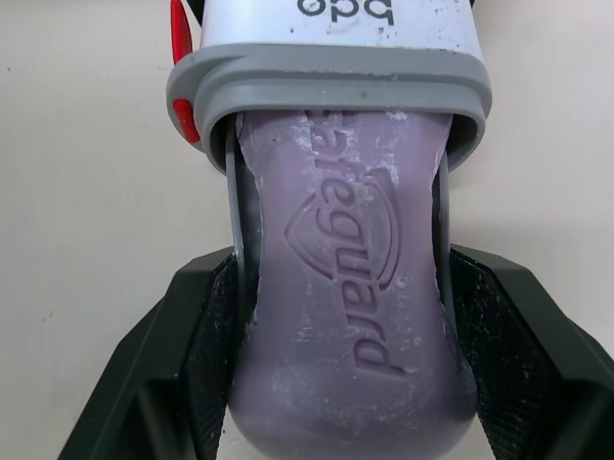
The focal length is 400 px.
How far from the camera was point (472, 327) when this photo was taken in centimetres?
7.9

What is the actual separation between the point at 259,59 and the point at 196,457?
0.072 m

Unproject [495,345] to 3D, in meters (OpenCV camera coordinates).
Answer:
(0.033, 0.020, 0.070)

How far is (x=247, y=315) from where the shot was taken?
3.39 inches

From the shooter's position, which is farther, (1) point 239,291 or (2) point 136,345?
(1) point 239,291

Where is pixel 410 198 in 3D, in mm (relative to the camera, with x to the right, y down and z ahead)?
(20, -6, 77)

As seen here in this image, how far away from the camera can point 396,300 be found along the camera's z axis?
0.240 ft

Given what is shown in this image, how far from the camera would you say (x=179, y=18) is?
3.54 inches

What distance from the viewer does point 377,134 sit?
7.8 cm

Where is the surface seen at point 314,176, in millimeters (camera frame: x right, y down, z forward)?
(1, -10, 75)

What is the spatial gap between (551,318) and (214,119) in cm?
6.9

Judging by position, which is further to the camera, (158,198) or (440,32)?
(158,198)

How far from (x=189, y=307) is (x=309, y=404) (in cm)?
2.8

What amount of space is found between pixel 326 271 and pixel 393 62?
4.3 centimetres

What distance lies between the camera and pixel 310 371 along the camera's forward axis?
0.073 meters

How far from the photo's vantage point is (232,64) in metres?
0.076

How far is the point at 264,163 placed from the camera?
8.0 cm

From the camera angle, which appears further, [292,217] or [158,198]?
[158,198]

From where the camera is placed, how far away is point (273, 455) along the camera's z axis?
0.258 ft
